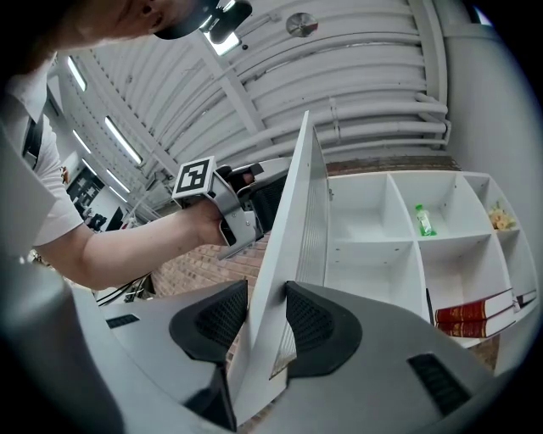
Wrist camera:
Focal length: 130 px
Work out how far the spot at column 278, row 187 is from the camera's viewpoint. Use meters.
about 0.210 meters
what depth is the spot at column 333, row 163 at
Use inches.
about 43.0 inches
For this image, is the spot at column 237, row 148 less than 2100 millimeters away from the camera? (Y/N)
Y
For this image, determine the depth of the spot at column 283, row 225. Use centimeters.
about 11.8 centimeters
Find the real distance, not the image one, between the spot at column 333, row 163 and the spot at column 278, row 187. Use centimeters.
about 116.5 centimeters
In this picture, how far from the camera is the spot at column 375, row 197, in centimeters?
about 51.4 centimeters
